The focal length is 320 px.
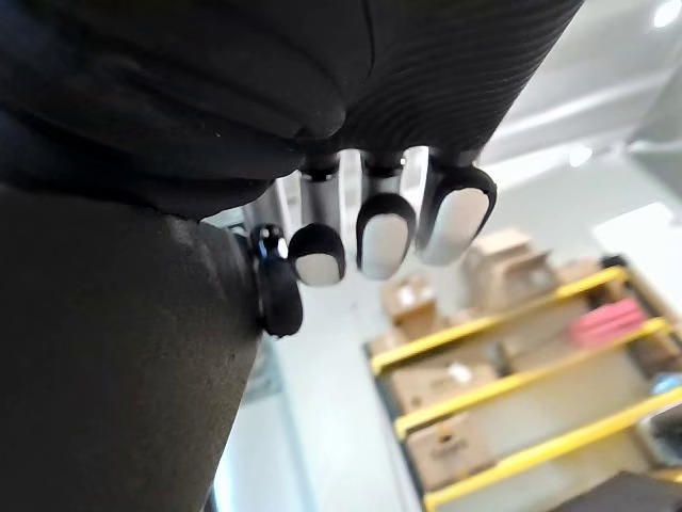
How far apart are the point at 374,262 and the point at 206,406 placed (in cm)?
7.4

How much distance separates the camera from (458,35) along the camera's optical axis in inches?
2.21

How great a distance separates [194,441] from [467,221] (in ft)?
0.32

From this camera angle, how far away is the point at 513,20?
0.180 feet

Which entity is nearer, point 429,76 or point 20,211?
point 20,211

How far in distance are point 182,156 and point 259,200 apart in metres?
0.05

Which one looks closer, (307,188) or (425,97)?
(425,97)

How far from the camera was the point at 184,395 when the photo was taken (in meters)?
0.07

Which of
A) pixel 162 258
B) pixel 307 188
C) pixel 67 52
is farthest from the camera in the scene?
pixel 307 188

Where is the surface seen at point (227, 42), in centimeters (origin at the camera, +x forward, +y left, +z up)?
(4.5, 1.5, 3.2)

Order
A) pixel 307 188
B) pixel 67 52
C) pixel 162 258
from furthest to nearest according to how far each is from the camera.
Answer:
pixel 307 188, pixel 162 258, pixel 67 52

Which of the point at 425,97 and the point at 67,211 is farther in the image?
the point at 425,97

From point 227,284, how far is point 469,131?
73 millimetres

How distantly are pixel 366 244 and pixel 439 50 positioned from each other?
0.213 ft

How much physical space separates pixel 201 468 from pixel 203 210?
6.3 cm

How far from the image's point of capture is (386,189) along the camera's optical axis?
0.359ft

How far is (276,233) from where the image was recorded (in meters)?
0.11

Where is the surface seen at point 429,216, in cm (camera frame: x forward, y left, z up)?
(10.7, -3.3, 1.8)

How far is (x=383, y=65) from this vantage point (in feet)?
0.20

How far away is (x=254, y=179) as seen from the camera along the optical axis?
69mm

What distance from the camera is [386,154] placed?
9.9cm

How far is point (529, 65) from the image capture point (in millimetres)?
65

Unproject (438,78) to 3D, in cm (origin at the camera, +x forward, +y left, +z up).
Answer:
(6.5, -2.2, 3.9)
